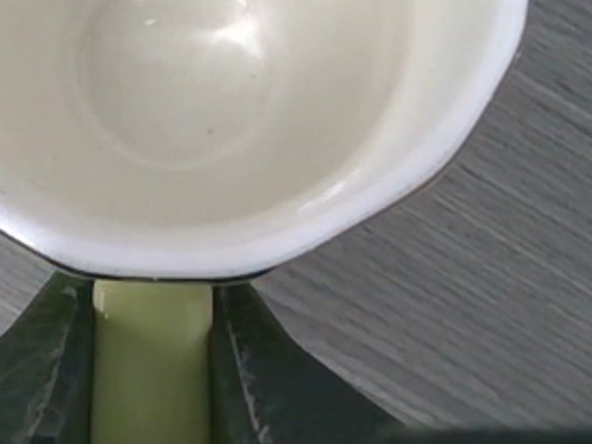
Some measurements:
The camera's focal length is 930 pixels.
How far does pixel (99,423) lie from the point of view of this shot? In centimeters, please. Approx. 11.2 cm.
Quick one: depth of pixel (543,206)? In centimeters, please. Approx. 25.1 cm.
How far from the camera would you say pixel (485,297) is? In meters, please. Approx. 0.252 m.
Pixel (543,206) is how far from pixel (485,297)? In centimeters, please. Approx. 2.8 cm.
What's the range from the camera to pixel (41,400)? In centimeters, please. Approx. 9.0 cm.
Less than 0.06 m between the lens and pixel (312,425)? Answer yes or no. No.
